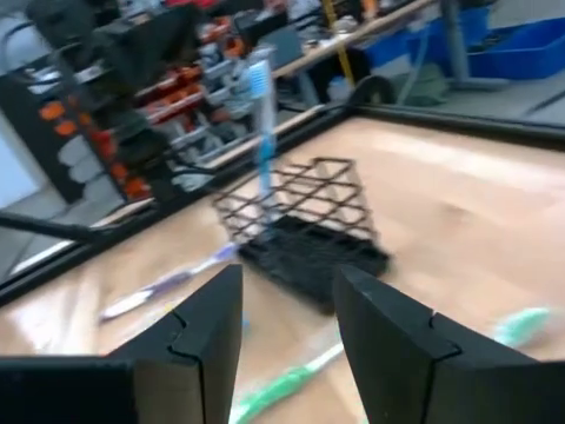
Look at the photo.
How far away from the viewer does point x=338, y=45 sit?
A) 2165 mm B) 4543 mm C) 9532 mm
A
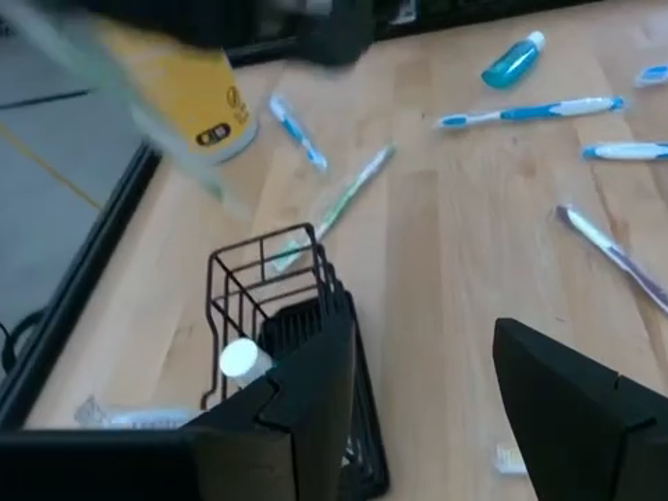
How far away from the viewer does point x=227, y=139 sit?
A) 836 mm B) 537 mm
B
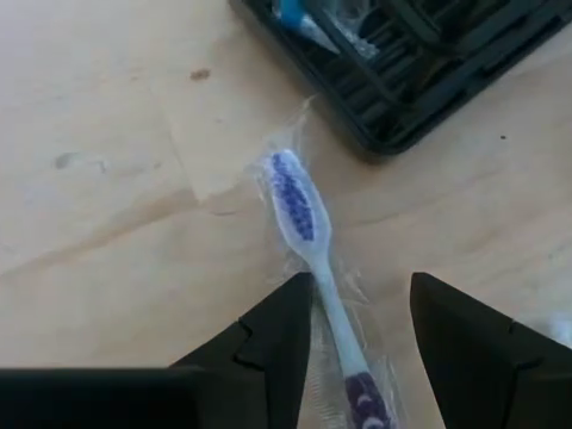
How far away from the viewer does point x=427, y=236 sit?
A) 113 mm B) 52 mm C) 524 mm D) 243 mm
A
